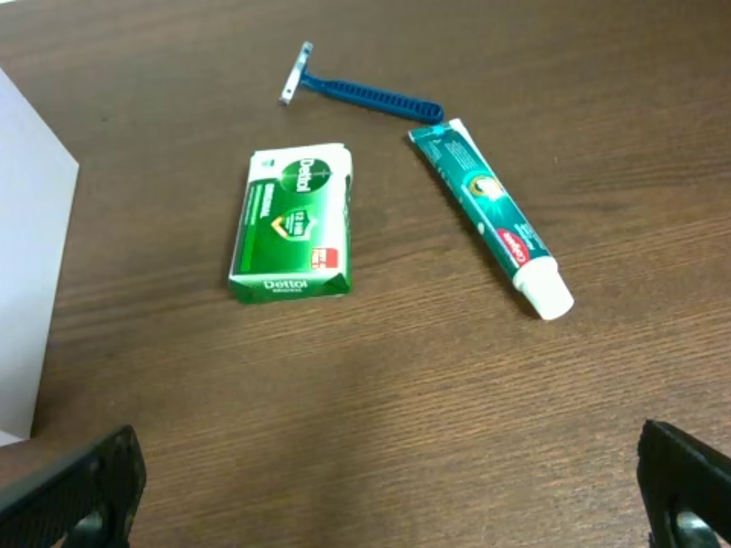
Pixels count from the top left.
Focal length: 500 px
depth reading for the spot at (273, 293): 24.9 cm.
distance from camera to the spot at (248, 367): 23.8 cm.
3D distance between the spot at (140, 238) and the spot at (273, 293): 10.2 cm.
